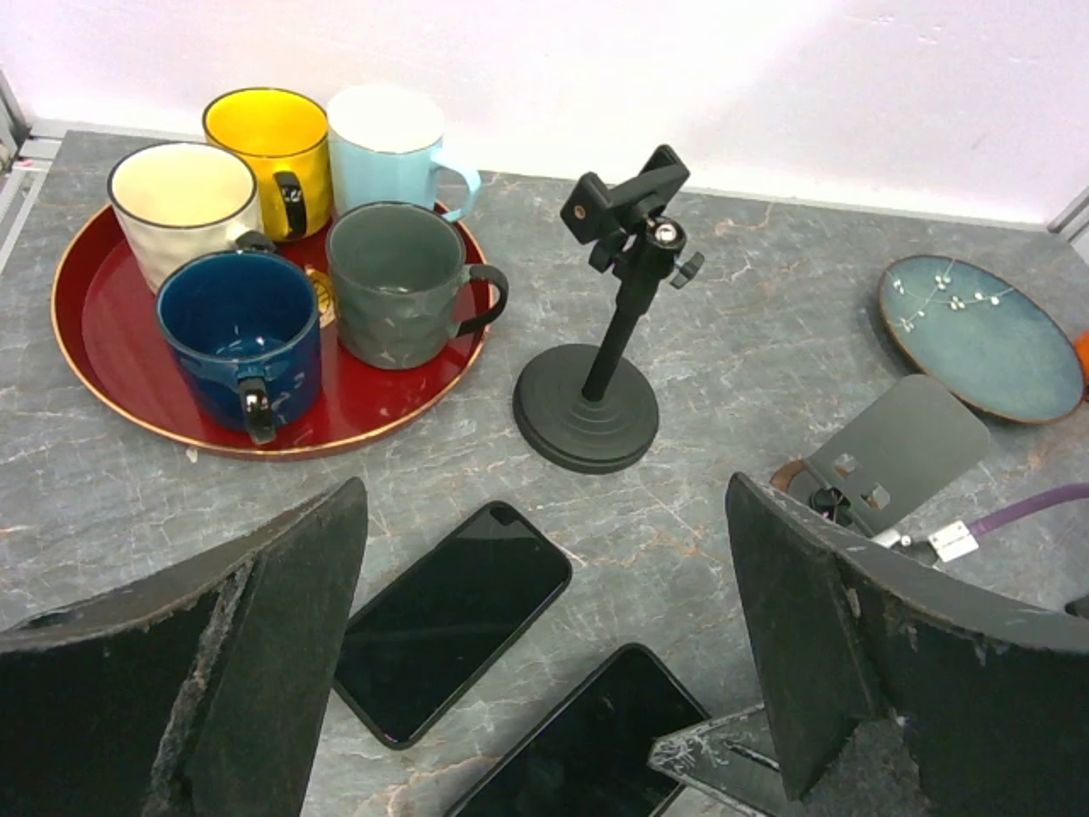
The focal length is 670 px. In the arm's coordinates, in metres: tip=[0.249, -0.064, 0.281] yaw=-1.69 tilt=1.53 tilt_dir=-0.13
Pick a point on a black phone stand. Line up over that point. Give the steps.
Black phone stand: pixel (584, 404)
Spot straight below the gripper: (448, 741)
Offset right in the picture ≈ 0.077 m
Offset up in the picture ≈ 0.226 m
Picture right, in the arm's axes = (cos(yaw), sin(yaw)) = (cos(-1.69), sin(-1.69)) = (-0.119, -0.993)
Picture up, in the arm's axes = (-sin(yaw), cos(yaw)) = (0.993, -0.119)
Move = offset right × picture right + offset up × picture up = 0.077 × (-0.119, -0.993) + 0.226 × (0.993, -0.119) = (0.215, -0.103) m
New position = tip + move = (0.249, -0.064) + (0.215, -0.103) = (0.464, -0.167) m
Distance to move = √(0.215² + (-0.103)²) = 0.238 m
Lined up before the move (within 0.02 m)? 0.238 ≥ 0.02, so no
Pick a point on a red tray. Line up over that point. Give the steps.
Red tray: pixel (114, 349)
Spot straight below the gripper: (448, 741)
Offset right in the picture ≈ -0.249 m
Offset up in the picture ≈ 0.232 m
Picture right, in the arm's axes = (cos(yaw), sin(yaw)) = (cos(-1.69), sin(-1.69)) = (-0.119, -0.993)
Picture up, in the arm's axes = (-sin(yaw), cos(yaw)) = (0.993, -0.119)
Move = offset right × picture right + offset up × picture up = -0.249 × (-0.119, -0.993) + 0.232 × (0.993, -0.119) = (0.260, 0.220) m
New position = tip + move = (0.249, -0.064) + (0.260, 0.220) = (0.509, 0.156) m
Distance to move = √(0.260² + 0.220²) = 0.341 m
Lined up before the move (within 0.02 m)? 0.341 ≥ 0.02, so no
